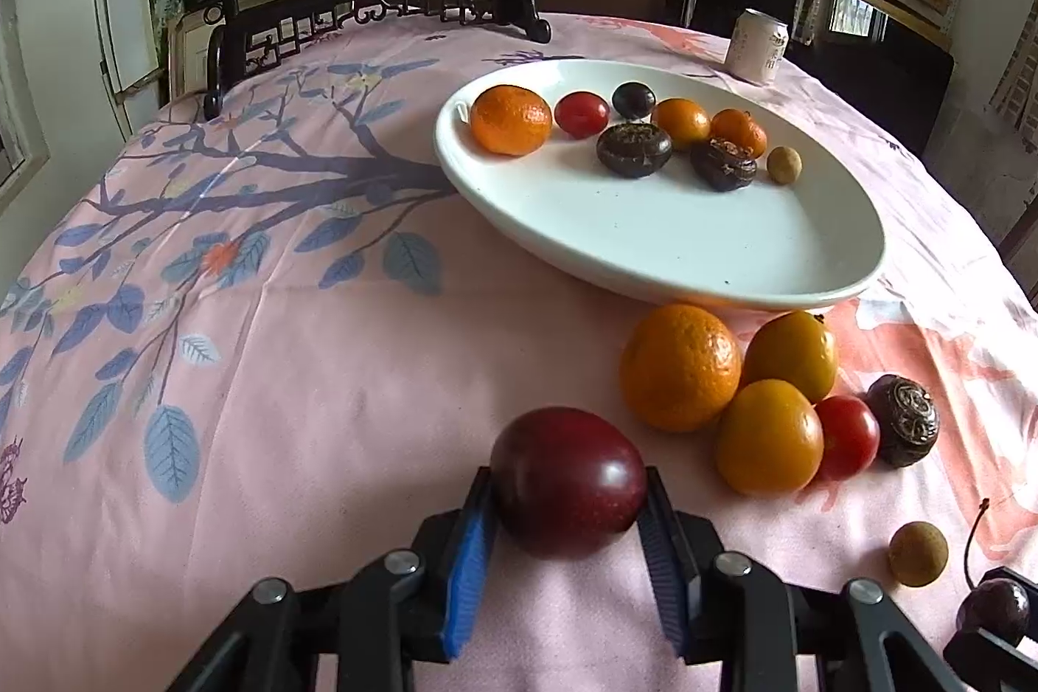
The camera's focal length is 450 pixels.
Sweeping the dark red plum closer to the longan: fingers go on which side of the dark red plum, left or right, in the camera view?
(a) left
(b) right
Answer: a
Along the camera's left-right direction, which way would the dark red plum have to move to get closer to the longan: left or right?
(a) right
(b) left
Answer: a
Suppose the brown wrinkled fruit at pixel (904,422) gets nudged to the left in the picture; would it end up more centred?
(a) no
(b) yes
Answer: b
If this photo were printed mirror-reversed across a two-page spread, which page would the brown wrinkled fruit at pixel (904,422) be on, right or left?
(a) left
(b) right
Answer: a
